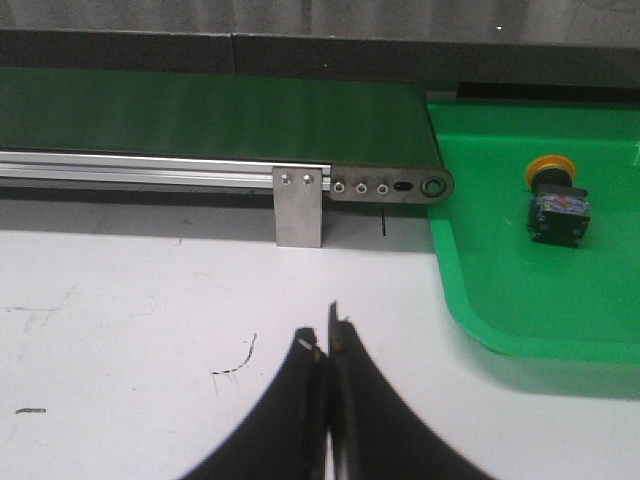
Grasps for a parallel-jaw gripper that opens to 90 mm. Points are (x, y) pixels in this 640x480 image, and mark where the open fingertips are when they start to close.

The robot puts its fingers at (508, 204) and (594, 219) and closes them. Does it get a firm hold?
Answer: Yes

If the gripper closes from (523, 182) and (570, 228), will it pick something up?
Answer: No

